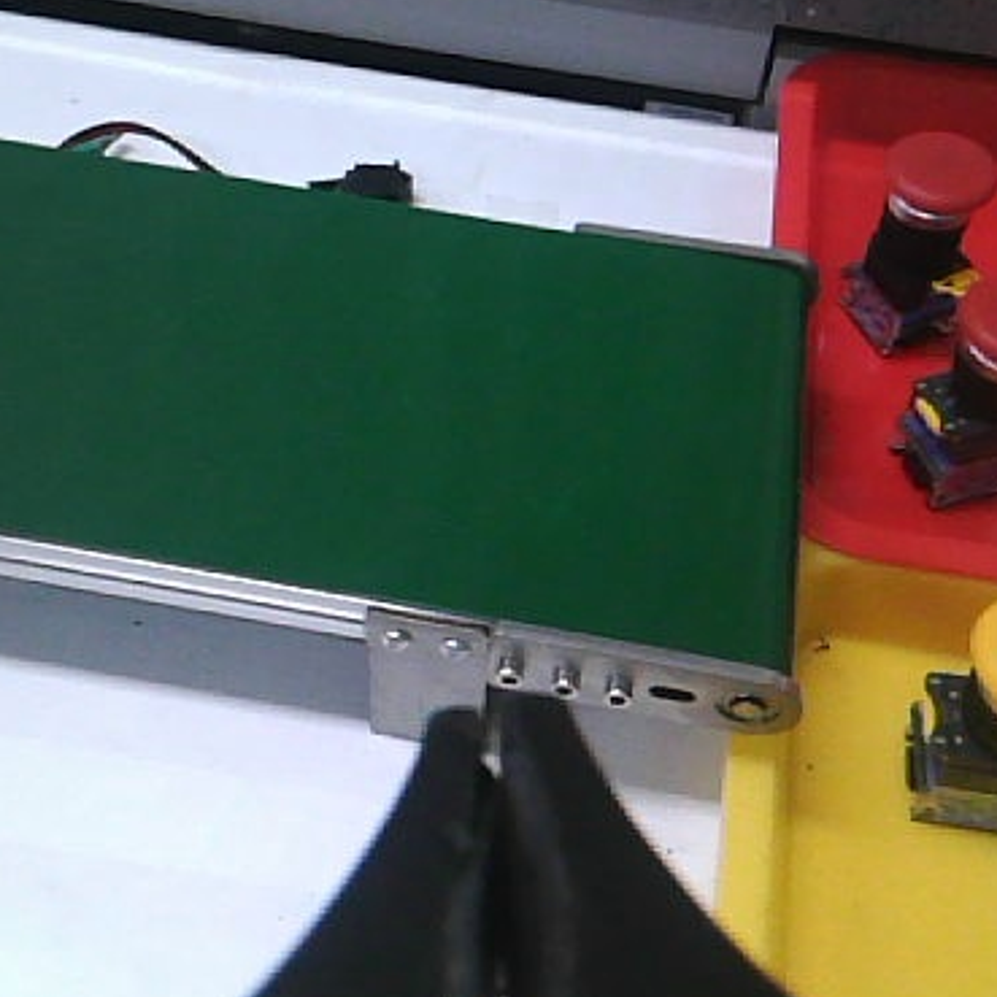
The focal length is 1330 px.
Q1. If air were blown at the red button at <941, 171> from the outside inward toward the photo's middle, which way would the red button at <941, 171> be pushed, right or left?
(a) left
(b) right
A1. a

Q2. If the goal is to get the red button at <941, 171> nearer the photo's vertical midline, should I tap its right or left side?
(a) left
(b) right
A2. b

